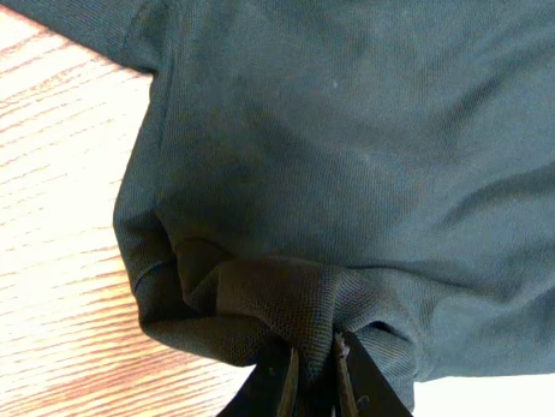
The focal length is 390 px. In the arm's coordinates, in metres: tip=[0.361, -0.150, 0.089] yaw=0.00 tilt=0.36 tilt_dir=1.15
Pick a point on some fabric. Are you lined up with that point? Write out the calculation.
Fabric: pixel (413, 183)
Going straight down, the gripper lands at: (317, 346)
Gap right in the image ≈ 0.059 m
Gap up in the image ≈ 0.034 m
Image right, in the arm's axes = (cos(yaw), sin(yaw)) = (cos(0.00), sin(0.00)) = (1.000, 0.000)
Image up, in the arm's axes = (-sin(yaw), cos(yaw)) = (0.000, 1.000)
Move = gap right * image right + gap up * image up = 0.059 * (1.000, 0.000) + 0.034 * (0.000, 1.000) = (0.059, 0.034) m
New position = tip + move = (0.361, -0.150) + (0.059, 0.034) = (0.420, -0.116) m
Distance to move = sqrt(0.059^2 + 0.034^2) = 0.068 m
Lined up (within 0.02 m)? 0.068 >= 0.02, so no
